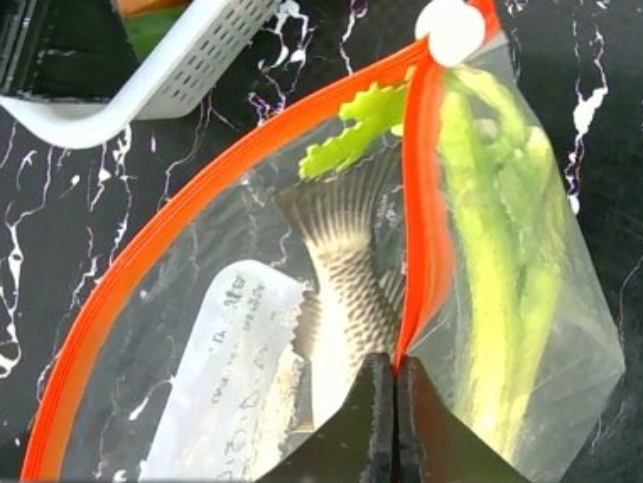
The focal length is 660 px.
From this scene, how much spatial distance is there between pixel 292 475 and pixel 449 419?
0.03m

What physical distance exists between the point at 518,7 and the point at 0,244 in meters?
0.36

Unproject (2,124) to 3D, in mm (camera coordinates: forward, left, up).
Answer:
(475, 212, 78)

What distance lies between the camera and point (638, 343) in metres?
0.34

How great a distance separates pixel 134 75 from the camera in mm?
326

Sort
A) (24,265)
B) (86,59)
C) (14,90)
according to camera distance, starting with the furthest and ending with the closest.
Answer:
(24,265)
(86,59)
(14,90)

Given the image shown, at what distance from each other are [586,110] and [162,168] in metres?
0.26

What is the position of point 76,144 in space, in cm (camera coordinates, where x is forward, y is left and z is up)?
(33.2, 11.5, 4.5)

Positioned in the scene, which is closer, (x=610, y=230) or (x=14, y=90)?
(x=14, y=90)

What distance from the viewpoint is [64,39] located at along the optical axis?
31.6 centimetres

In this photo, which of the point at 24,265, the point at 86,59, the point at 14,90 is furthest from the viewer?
the point at 24,265

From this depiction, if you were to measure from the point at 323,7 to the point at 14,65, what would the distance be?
7.34 inches

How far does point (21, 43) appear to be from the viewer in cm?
29.4

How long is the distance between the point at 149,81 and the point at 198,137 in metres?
0.11

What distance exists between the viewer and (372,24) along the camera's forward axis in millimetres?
403

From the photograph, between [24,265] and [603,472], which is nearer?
[603,472]

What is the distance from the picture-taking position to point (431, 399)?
111mm

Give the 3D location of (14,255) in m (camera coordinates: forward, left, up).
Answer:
(0.464, 0.202, -0.010)

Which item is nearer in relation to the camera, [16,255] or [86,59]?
[86,59]

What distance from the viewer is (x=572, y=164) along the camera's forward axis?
1.178 ft

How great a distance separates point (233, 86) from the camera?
42.6cm

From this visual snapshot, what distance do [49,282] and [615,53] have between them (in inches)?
14.85

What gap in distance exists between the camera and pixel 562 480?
34.5cm
